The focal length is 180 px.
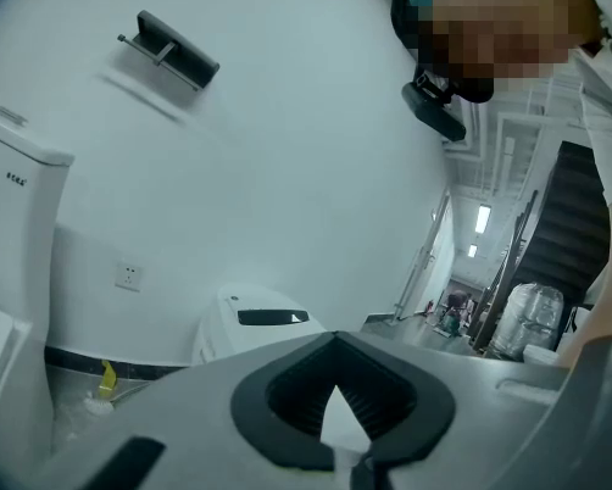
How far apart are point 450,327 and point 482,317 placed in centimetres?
91.1

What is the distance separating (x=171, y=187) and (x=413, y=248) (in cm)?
218.1

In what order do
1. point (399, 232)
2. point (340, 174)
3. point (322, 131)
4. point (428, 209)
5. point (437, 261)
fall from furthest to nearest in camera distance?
point (437, 261)
point (428, 209)
point (399, 232)
point (340, 174)
point (322, 131)

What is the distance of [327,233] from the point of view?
0.947 metres

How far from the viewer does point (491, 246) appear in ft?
10.816

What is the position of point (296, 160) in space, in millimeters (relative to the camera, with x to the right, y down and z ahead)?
(-42, -344, 711)

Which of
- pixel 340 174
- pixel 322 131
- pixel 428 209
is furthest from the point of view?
pixel 428 209

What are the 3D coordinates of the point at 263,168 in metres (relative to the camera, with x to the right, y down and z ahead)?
(-0.158, -0.277, 0.644)

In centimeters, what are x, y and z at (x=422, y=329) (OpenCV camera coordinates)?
(177.4, 134.8, 238.1)

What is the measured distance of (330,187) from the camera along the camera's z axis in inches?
34.12

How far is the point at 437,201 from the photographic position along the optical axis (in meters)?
2.068

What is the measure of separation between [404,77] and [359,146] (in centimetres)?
82.3

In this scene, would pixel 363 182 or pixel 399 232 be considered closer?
pixel 363 182

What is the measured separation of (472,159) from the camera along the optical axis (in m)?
1.620

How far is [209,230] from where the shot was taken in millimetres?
597

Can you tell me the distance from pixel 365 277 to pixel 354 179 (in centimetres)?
74.7

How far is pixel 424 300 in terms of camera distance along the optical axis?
10.574 feet

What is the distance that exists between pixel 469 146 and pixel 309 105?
7.168ft

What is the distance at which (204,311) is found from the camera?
662 millimetres

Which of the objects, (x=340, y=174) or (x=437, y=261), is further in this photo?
(x=437, y=261)

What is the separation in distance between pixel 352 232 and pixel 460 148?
6.578 ft

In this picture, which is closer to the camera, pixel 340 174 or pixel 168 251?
pixel 168 251

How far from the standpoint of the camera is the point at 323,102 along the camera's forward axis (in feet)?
2.242
